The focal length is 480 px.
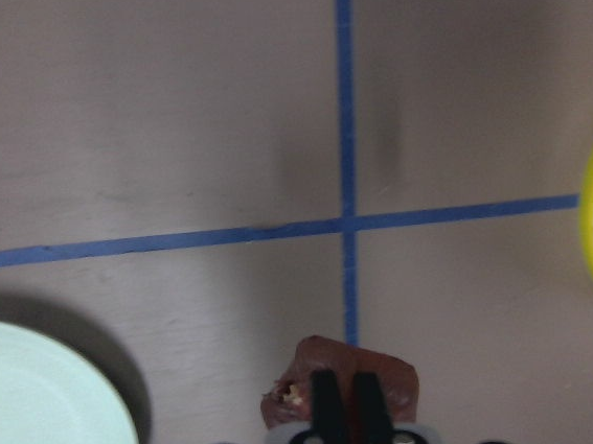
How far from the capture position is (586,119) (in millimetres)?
320

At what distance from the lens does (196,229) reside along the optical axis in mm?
312

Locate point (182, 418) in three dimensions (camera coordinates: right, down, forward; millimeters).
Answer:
(-81, 139, 343)

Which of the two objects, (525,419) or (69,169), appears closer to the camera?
(69,169)

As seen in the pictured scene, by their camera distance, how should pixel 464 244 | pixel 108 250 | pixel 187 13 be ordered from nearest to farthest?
pixel 187 13 < pixel 108 250 < pixel 464 244

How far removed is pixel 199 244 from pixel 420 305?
0.524 feet

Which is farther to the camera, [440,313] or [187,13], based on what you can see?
[440,313]

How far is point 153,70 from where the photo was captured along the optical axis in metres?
0.29

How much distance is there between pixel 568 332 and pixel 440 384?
105mm

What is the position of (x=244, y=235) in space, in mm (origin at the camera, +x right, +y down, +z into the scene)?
(-34, 9, 316)

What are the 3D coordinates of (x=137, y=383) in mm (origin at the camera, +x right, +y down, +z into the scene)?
(-109, 111, 333)

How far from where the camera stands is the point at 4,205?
29.6 cm

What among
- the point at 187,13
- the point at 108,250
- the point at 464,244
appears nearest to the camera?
the point at 187,13

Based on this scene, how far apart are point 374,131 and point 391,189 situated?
0.132 feet

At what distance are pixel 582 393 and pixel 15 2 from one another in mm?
470

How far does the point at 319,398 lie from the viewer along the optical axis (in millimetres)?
138

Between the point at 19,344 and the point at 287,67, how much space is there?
0.24 m

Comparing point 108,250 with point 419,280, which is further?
point 419,280

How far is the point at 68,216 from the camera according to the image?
0.30 meters

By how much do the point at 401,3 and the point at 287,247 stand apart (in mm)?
166

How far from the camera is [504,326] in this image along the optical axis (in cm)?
35.2

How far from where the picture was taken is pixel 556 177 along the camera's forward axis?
0.33 metres

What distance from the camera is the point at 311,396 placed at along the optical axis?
143mm
